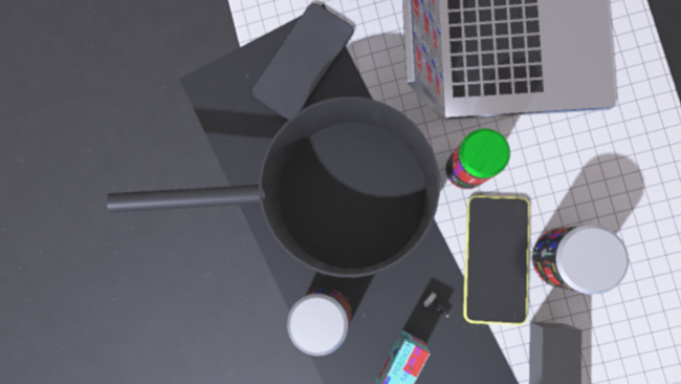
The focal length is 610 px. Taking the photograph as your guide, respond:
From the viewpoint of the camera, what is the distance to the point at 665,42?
145.1 centimetres

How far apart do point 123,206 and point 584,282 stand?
50.2 cm

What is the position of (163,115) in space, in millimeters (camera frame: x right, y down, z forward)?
(-441, -189, 1498)

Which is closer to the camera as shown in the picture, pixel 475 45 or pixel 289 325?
pixel 289 325

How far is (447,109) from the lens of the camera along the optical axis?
778 millimetres

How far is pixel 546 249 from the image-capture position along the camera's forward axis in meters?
0.705

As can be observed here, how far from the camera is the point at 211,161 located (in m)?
1.481

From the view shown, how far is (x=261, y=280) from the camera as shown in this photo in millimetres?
1447

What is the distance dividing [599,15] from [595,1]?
1.8 centimetres

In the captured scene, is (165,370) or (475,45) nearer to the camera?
(475,45)

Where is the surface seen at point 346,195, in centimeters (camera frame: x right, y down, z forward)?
(0.7, 0.5, 78.1)

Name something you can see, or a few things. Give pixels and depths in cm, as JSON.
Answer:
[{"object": "block", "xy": [555, 377], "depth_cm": 69.5}, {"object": "phone", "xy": [497, 260], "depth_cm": 76.0}, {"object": "laptop", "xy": [507, 27], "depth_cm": 78.3}, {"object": "can", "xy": [580, 258], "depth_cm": 65.7}]

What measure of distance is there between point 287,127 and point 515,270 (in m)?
0.331

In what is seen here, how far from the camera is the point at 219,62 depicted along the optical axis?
0.811m

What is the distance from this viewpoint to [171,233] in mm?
1469

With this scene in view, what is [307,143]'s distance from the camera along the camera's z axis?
79.1 centimetres

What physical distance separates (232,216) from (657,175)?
958 mm

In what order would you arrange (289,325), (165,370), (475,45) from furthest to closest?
(165,370) → (475,45) → (289,325)
